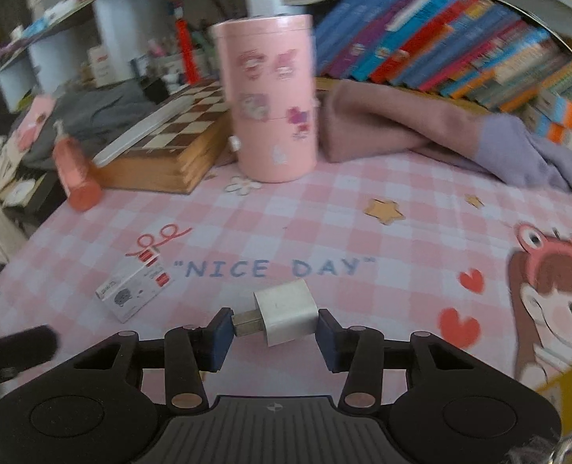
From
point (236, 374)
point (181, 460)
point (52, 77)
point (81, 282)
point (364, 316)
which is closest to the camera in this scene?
point (181, 460)

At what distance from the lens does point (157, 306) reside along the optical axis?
0.197m

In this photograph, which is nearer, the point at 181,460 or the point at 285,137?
the point at 181,460

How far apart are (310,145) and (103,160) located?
0.217 metres

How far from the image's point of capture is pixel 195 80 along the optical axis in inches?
17.01

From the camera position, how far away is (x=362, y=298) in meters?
0.194

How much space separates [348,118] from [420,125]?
86 millimetres

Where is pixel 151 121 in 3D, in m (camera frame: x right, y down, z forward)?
(-0.164, -0.139, 0.321)

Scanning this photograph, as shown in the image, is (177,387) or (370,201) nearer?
(177,387)

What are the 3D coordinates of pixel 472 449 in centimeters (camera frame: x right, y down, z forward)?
(3.6, 4.0, 3.5)

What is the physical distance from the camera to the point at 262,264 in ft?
0.721

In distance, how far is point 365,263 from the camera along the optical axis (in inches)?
8.47

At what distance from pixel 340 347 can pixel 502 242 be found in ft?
0.735

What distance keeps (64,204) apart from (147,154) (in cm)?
16.2

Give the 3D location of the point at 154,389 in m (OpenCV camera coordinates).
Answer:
(-0.081, 0.097, 0.150)

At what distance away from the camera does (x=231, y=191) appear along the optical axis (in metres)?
0.288

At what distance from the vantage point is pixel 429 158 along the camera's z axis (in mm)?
320

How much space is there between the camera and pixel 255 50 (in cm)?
20.4

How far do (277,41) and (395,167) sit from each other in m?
0.183

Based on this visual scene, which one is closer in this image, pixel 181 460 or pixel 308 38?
pixel 181 460

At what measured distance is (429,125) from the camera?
0.965ft

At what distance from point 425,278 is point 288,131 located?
17.1cm

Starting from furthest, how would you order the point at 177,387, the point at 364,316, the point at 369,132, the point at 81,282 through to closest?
1. the point at 369,132
2. the point at 81,282
3. the point at 364,316
4. the point at 177,387
